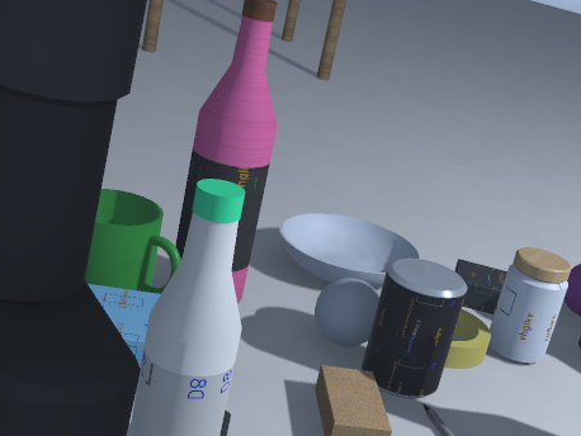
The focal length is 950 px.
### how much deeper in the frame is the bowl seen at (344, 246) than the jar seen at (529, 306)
20.8cm

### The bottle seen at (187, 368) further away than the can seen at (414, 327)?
No

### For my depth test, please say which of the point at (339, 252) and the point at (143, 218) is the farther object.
The point at (339, 252)

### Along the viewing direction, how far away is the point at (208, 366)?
59.5cm

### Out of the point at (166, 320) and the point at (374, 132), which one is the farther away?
The point at (374, 132)

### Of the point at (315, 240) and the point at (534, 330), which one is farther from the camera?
The point at (315, 240)

